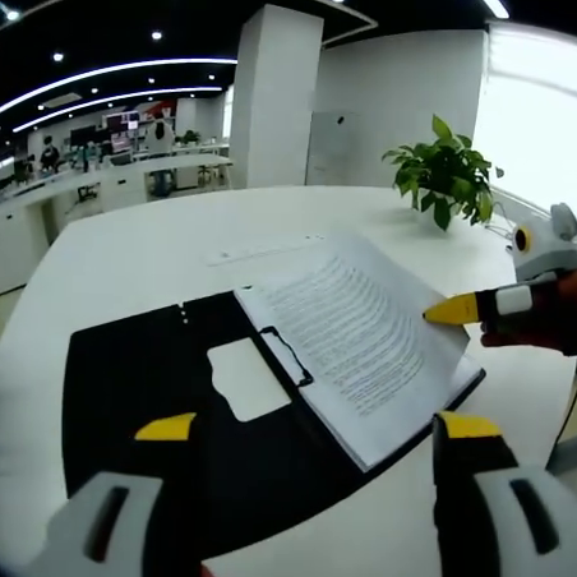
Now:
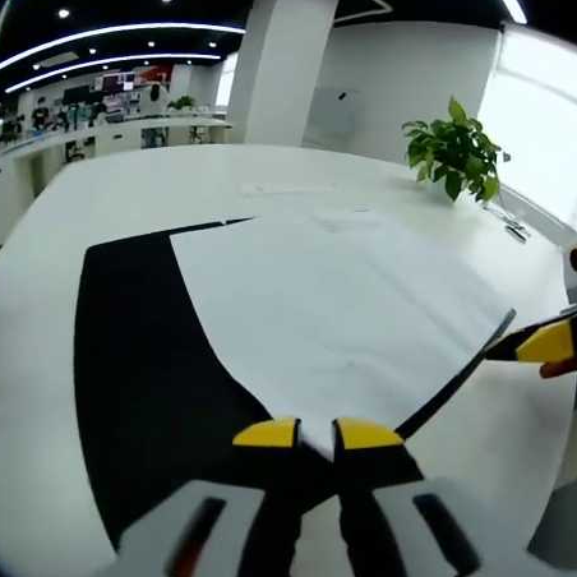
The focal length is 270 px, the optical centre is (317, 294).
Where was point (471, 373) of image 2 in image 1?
[395, 461]
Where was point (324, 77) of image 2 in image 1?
[321, 101]
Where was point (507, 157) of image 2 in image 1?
[500, 172]
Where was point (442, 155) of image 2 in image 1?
[427, 182]
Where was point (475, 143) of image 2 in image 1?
[465, 161]
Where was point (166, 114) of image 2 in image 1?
[172, 151]
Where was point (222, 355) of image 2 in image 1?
hidden
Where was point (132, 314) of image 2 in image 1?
[103, 401]
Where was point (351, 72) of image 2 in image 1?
[347, 94]
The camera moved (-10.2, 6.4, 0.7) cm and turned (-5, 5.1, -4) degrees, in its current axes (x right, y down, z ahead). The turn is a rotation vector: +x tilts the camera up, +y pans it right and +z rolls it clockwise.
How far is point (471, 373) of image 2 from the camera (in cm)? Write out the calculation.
In image 1: (395, 461)
Lens distortion: too large to triangulate
Estimated depth ≈ 21.4 cm
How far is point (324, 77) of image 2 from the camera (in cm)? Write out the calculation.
In image 1: (321, 101)
Lens distortion: too large to triangulate
Estimated depth ≈ 281.3 cm
